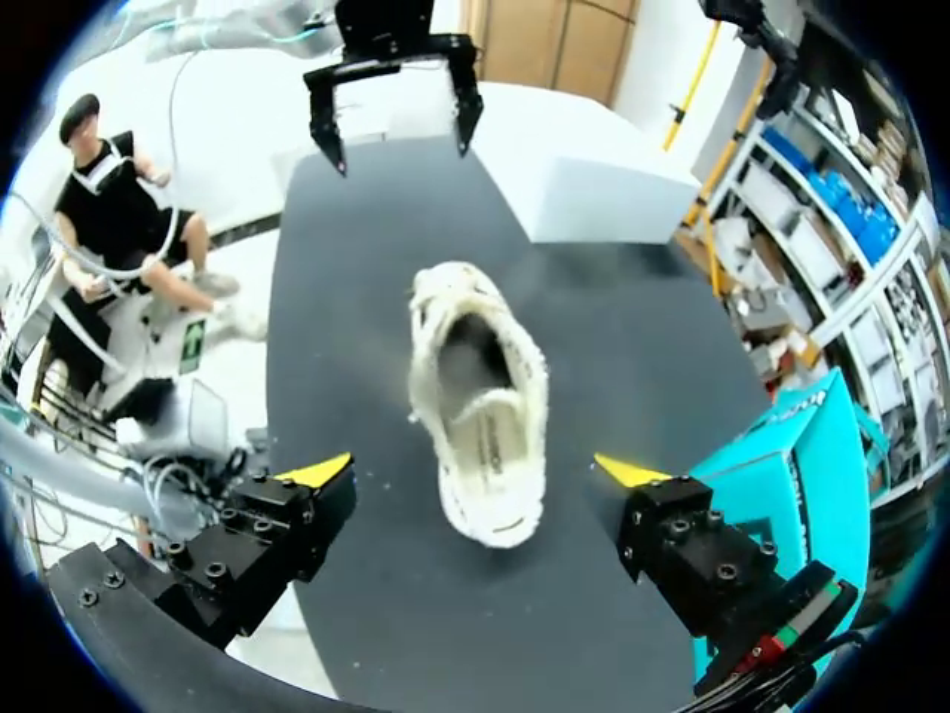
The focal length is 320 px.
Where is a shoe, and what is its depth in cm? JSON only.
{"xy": [480, 370], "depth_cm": 31.1}
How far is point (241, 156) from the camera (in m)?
0.972
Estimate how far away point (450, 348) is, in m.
0.319
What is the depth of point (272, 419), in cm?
25.5
